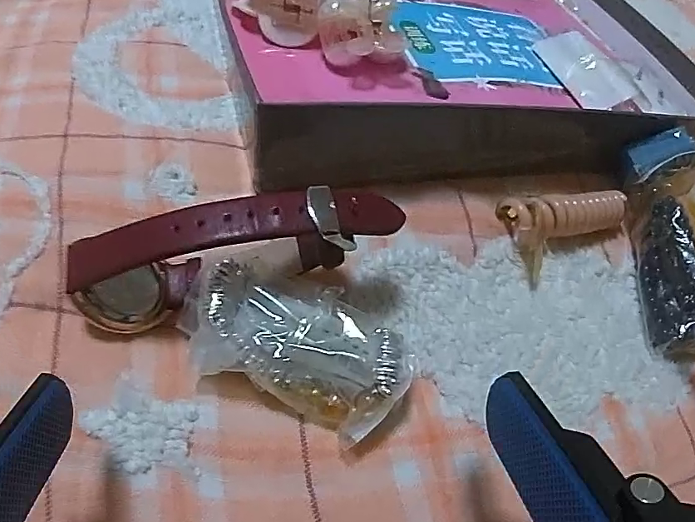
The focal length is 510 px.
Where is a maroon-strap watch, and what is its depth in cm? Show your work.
Pixel: (121, 283)
Endpoints: (72, 298), (386, 198)
Apparent size = sqrt((386 - 72)**2 + (298 - 198)**2) = 330 px
True size ~ 9.9 cm
Distance from the camera = focal length * true size / apparent size = 510 * 9.9 / 330 = 15.3 cm
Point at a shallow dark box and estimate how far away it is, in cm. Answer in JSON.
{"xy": [343, 144], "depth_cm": 17.4}
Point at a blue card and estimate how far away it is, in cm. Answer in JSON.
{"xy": [459, 42], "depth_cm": 26.7}
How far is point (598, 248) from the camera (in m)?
0.197
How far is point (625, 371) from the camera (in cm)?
16.1
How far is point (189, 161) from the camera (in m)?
0.195
